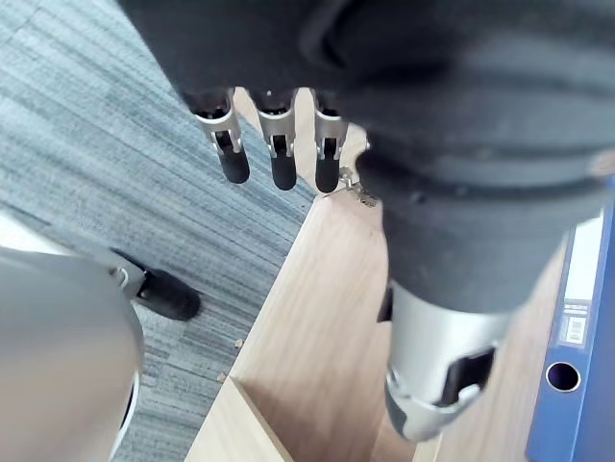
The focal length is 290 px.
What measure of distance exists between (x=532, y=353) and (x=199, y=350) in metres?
0.517

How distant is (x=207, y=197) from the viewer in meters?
0.580

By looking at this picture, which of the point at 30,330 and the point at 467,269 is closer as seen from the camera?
the point at 467,269

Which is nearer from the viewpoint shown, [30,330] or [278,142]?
[30,330]

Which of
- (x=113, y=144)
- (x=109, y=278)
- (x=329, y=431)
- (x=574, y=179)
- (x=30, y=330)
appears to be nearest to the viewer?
(x=574, y=179)

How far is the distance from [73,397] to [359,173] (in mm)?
158

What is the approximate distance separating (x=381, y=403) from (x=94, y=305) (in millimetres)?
644

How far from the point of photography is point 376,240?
677 millimetres

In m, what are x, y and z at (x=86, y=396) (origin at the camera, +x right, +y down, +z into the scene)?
(-0.107, 0.073, 0.135)

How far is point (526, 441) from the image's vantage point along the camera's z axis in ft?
0.819

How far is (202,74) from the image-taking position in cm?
7.0

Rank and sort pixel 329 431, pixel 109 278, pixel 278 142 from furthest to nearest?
pixel 329 431 > pixel 109 278 > pixel 278 142

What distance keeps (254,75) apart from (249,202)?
572mm

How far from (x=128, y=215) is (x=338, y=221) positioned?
0.399 m

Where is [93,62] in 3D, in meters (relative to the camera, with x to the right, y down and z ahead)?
(-0.389, -0.308, 0.510)

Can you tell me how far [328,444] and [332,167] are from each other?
0.607 meters

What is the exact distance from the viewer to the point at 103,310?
160mm

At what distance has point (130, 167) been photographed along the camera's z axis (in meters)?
0.522

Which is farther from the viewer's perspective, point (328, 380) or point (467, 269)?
point (328, 380)

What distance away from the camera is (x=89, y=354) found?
5.50 inches

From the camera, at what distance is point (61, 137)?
479 mm

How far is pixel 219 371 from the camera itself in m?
0.565

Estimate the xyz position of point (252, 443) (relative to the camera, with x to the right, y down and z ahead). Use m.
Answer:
(-0.076, 0.245, 0.351)
